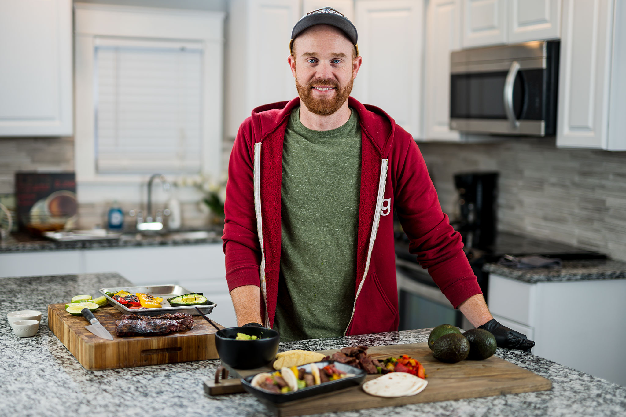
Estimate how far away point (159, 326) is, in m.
1.412
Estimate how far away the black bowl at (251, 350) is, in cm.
125.4
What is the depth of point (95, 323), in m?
1.454
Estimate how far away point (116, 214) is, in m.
3.861
